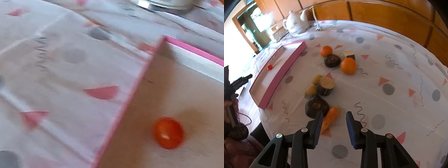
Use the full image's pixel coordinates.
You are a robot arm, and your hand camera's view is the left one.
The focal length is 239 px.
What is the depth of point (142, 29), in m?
0.352
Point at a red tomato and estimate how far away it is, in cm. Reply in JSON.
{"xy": [168, 132], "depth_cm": 20.4}
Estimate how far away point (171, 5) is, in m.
0.410
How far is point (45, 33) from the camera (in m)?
0.317
